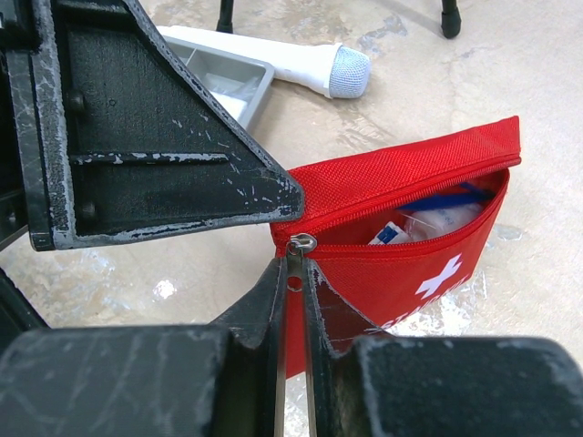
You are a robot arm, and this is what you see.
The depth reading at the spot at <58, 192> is 0.09 meters.
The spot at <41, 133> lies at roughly 0.09 meters from the camera.
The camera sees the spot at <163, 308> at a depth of 0.32 meters.
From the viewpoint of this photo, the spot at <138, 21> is 0.09 meters away.
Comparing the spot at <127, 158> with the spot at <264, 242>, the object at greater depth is the spot at <264, 242>.
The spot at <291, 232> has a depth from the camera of 0.14 meters.
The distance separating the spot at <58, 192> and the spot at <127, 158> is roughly 0.02 meters.
